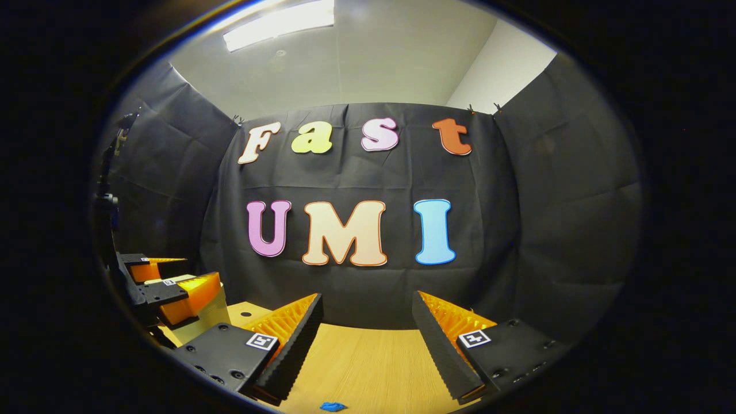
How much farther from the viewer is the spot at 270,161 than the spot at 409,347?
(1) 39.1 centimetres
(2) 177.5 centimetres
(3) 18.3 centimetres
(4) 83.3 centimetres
1
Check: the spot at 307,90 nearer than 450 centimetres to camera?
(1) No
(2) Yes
2
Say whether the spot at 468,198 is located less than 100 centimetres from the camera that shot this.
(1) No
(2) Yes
2
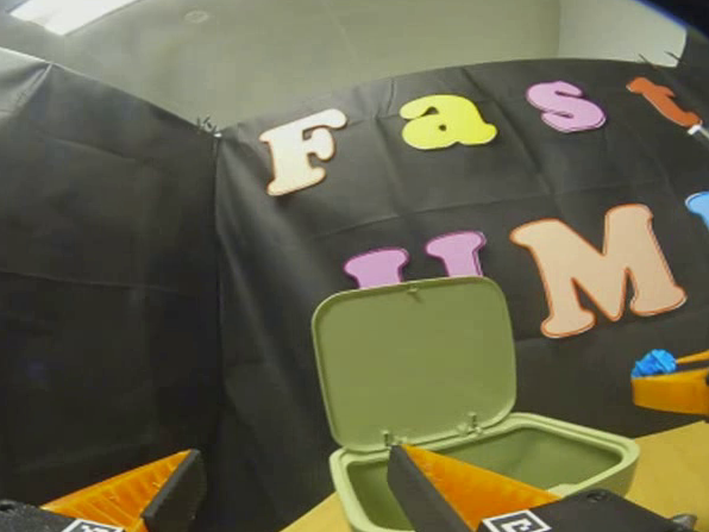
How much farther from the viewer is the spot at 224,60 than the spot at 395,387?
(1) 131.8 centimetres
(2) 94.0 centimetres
2
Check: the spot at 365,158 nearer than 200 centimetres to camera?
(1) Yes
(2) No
1
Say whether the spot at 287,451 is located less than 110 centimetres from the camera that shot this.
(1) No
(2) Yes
2
